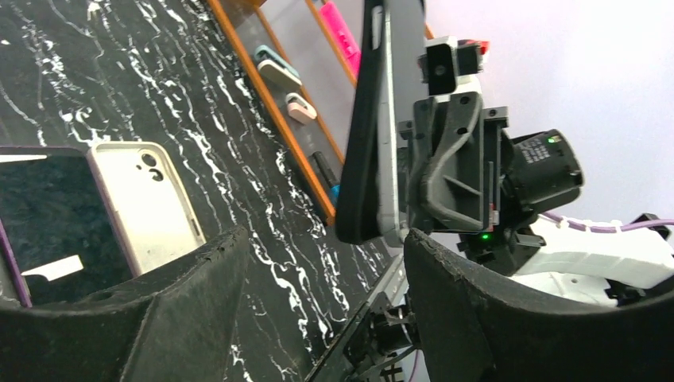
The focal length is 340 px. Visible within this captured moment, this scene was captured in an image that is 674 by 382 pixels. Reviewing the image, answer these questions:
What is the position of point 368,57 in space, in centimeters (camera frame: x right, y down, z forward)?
(1.7, -6.0, 15.1)

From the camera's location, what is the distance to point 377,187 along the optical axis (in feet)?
0.510

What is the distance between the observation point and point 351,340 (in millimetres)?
493

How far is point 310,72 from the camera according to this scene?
2.637 feet

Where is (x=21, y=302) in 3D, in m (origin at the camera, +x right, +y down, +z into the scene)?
(-0.198, 0.069, 0.217)

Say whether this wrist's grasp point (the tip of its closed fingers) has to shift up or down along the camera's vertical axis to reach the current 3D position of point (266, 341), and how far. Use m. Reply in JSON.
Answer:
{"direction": "down", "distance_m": 0.141}

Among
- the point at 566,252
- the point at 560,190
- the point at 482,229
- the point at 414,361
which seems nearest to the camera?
the point at 482,229

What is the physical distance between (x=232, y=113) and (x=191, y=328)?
47.0 cm

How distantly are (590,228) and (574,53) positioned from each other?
0.398 m

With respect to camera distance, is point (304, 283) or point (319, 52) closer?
point (304, 283)

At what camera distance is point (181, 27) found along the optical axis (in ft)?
1.672

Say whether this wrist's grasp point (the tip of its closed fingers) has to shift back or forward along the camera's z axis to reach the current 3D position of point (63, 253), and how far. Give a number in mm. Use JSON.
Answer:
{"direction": "forward", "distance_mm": 97}

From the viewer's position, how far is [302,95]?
0.719 meters

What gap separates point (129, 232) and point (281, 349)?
205mm

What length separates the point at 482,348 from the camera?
2.84 inches

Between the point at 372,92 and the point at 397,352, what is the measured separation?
47.9 centimetres

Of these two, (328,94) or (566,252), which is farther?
(328,94)

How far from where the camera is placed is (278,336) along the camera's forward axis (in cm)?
38.8

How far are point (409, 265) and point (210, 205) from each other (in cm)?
30.7

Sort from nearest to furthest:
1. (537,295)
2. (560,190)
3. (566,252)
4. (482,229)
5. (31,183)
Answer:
(537,295) < (482,229) < (31,183) < (560,190) < (566,252)

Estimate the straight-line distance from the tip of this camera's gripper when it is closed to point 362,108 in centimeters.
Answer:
5.8

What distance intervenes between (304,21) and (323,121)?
247 millimetres

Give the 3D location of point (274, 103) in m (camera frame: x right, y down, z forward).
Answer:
(-0.097, -0.158, 0.594)

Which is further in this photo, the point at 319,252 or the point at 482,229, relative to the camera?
the point at 319,252

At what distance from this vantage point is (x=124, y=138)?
1.117ft

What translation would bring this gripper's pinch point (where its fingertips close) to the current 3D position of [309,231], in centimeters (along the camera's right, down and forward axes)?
(-3.1, 4.0, 39.4)

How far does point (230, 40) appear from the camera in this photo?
1.908 ft
